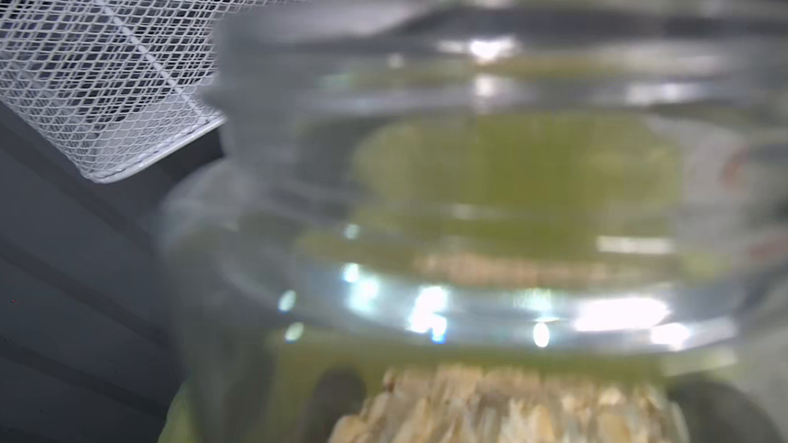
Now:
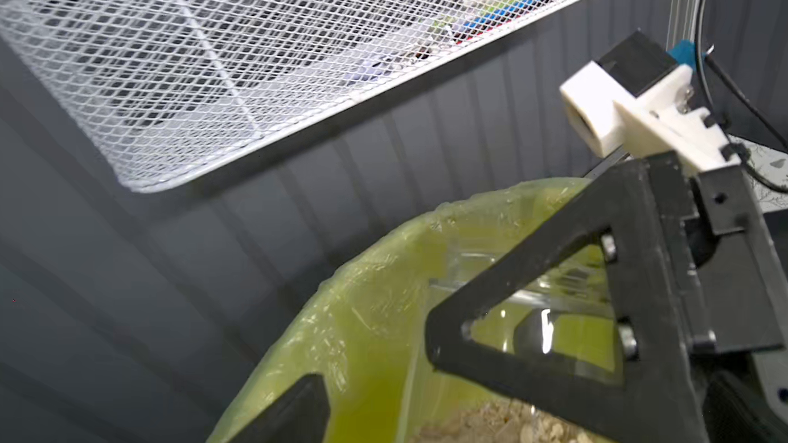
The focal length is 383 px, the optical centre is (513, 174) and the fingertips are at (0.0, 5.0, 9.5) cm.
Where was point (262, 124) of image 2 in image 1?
[205, 109]
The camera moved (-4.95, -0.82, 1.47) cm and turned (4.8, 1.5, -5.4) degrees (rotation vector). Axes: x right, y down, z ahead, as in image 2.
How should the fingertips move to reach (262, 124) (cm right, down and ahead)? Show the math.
Match in image 1: (205, 109)
Lens distortion: small
With the camera's turn undone = (205, 109) rotated by (-4.8, -1.5, 5.4) degrees = (199, 111)
Parallax in x = 199 - 262 = -63 px
Pixels from centre = 199 - 513 = -314 px
Depth = (focal length * move right - pixels from centre * move ahead) / parallax = (383 * (-4.95) - (-314) * 1.47) / (-63) = (-1895.85 - (-461.58)) / (-63) = -1434.27 / (-63) = 22.8 cm
Right of the camera: about -14.9 cm
Down from the camera: about -2.8 cm
From the fingertips = (right, down, depth) - fingertips = (-14.9, -2.8, 22.8) - (0.0, 5.0, 9.5) = (-14.9, -7.8, 13.3) cm
Between the fingers? no
